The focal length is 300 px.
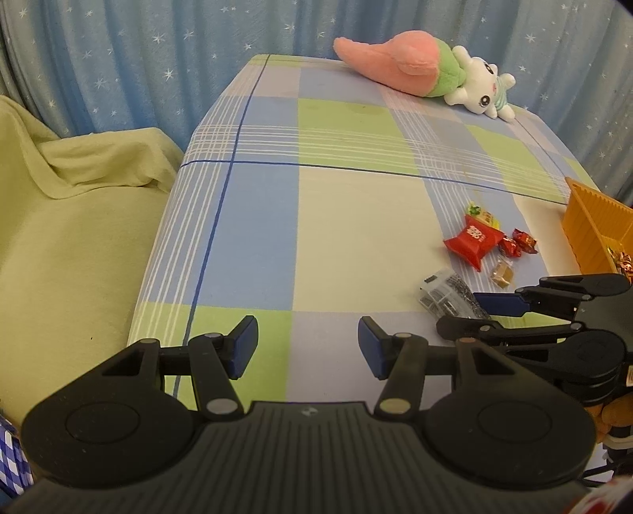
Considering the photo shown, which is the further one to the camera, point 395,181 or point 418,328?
point 395,181

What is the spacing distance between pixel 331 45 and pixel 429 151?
17.63 inches

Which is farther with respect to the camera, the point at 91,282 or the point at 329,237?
the point at 91,282

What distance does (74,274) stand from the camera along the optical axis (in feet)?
1.850

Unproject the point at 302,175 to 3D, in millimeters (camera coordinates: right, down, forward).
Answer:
(-8, -81, 313)

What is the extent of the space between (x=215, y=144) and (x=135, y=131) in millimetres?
536

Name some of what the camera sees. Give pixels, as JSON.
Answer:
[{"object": "orange basket", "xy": [594, 229]}]

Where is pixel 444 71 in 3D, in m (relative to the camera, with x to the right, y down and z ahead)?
(0.237, -0.315, 0.410)

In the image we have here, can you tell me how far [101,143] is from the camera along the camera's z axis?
656 millimetres

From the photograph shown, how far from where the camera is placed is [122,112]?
73.7cm

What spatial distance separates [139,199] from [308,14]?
2.159ft

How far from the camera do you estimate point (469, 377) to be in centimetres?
6.6

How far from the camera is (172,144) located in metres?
0.737

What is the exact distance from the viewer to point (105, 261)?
0.597 metres

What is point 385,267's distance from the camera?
253mm

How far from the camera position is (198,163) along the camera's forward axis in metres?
0.315

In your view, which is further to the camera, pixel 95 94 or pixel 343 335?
pixel 95 94

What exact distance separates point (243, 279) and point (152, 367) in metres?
0.160
